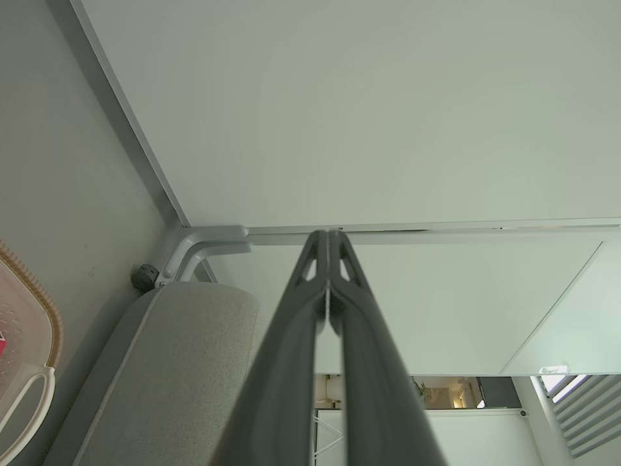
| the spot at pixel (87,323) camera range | 61.8 centimetres |
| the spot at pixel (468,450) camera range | 331.0 centimetres |
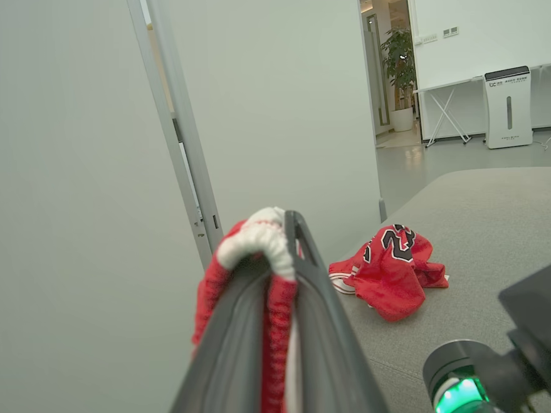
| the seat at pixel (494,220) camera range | 69.0 centimetres |
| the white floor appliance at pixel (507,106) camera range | 283.0 centimetres |
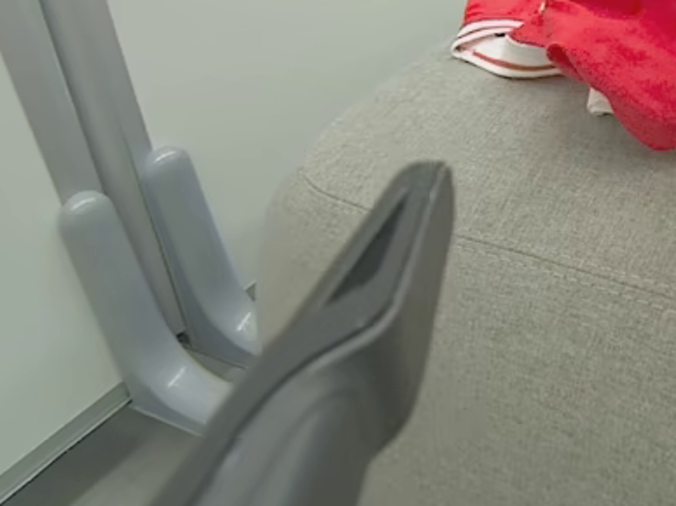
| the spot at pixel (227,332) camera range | 75.8 centimetres |
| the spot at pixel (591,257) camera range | 34.0 centimetres |
